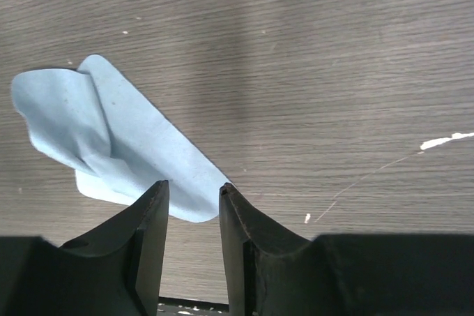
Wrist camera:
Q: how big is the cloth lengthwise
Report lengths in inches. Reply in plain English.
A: The physical length of the cloth comes to roughly 6.0 inches.
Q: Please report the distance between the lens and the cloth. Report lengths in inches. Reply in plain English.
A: The distance between the camera and the cloth comes out to 8.1 inches.
